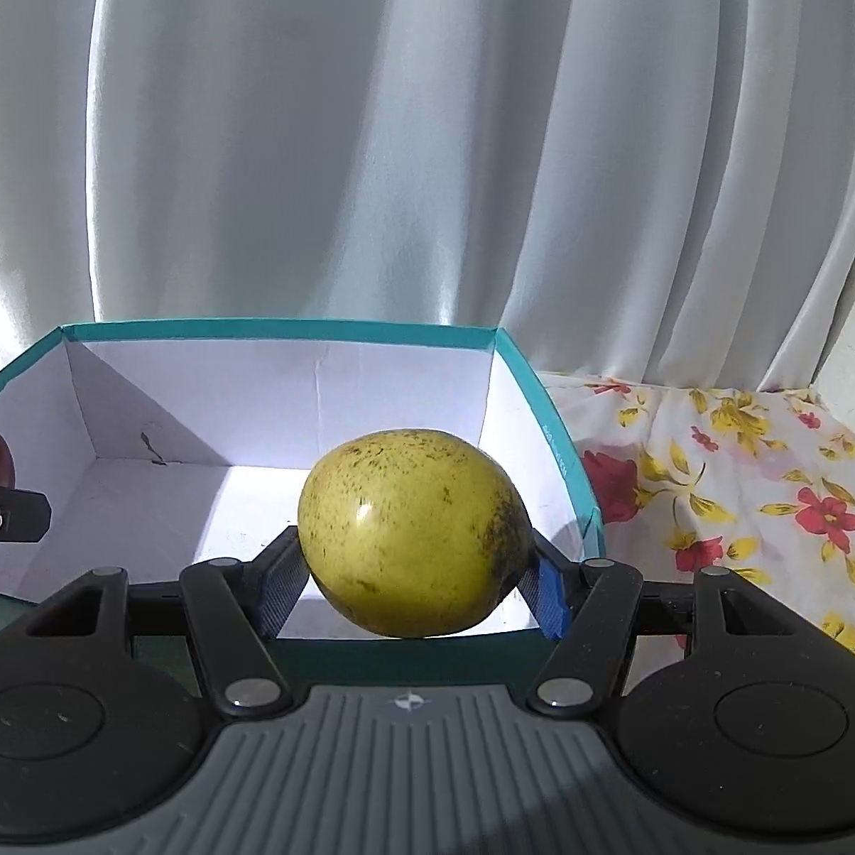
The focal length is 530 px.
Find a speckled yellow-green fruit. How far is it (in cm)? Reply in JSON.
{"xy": [415, 529], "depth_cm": 10.7}
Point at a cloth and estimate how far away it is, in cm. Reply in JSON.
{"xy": [616, 148], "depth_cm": 34.2}
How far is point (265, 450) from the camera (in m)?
0.334
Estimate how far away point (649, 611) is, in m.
0.082
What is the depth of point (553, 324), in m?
0.433
